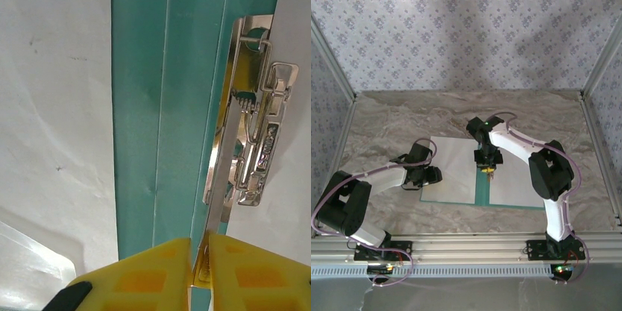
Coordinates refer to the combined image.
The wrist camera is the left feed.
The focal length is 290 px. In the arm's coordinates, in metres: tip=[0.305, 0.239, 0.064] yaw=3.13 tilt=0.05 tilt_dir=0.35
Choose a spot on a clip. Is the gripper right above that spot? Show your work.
Clip: at (258, 148)
Going straight down, the gripper lands at: (204, 176)
Offset right in the picture: about 0.023 m
Offset up in the picture: about 0.014 m
Picture right, in the arm's axes = (cos(yaw), sin(yaw)) = (cos(3.13), sin(3.13)) = (-1.000, 0.012)
Picture up, in the arm's axes = (-sin(yaw), cos(yaw)) = (-0.012, -1.000)
Move = offset right * picture right + offset up * picture up = 0.023 * (-1.000, 0.012) + 0.014 * (-0.012, -1.000) = (-0.023, -0.014) m
Goal = tip + move = (0.305, 0.239) + (-0.023, -0.014) = (0.282, 0.225) m
Length of the move = sqrt((-0.023)^2 + (-0.014)^2) = 0.027 m
Lined up (within 0.02 m)? 0.027 >= 0.02, so no
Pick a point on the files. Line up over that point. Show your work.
Files: at (139, 110)
Going straight down, the gripper lands at: (204, 176)
Offset right in the picture: about -0.027 m
Offset up in the picture: about 0.031 m
Picture right, in the arm's axes = (cos(yaw), sin(yaw)) = (cos(3.13), sin(3.13)) = (-1.000, 0.012)
Picture up, in the arm's axes = (-sin(yaw), cos(yaw)) = (-0.012, -1.000)
Move = offset right * picture right + offset up * picture up = -0.027 * (-1.000, 0.012) + 0.031 * (-0.012, -1.000) = (0.027, -0.031) m
Goal = tip + move = (0.305, 0.239) + (0.027, -0.031) = (0.332, 0.208) m
Length of the move = sqrt(0.027^2 + (-0.031)^2) = 0.041 m
Already lined up (within 0.02 m)? 0.041 >= 0.02, so no
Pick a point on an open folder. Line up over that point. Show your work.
Open folder: at (156, 110)
Going straight down, the gripper lands at: (204, 176)
Offset right in the picture: about -0.020 m
Offset up in the picture: about 0.031 m
Picture right, in the arm's axes = (cos(yaw), sin(yaw)) = (cos(3.13), sin(3.13)) = (-1.000, 0.012)
Picture up, in the arm's axes = (-sin(yaw), cos(yaw)) = (-0.012, -1.000)
Move = offset right * picture right + offset up * picture up = -0.020 * (-1.000, 0.012) + 0.031 * (-0.012, -1.000) = (0.020, -0.031) m
Goal = tip + move = (0.305, 0.239) + (0.020, -0.031) = (0.325, 0.208) m
Length of the move = sqrt(0.020^2 + (-0.031)^2) = 0.037 m
Already lined up (within 0.02 m)? 0.037 >= 0.02, so no
